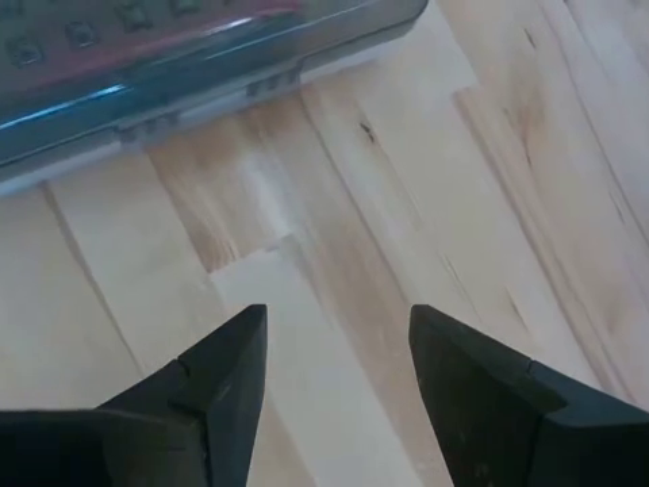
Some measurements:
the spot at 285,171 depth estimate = 211 mm.
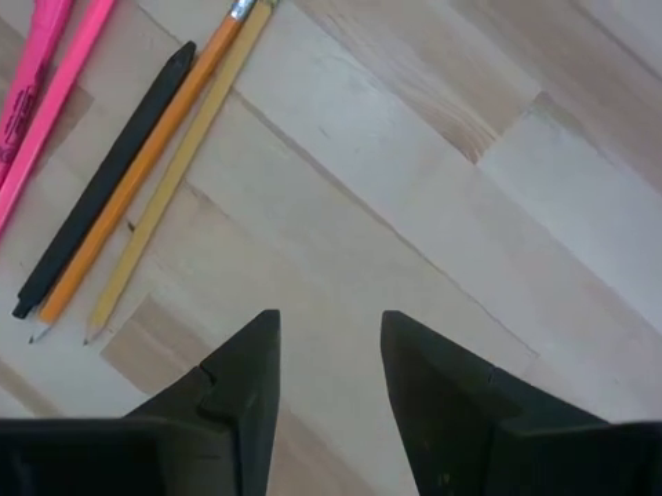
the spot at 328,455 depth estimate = 210 mm.
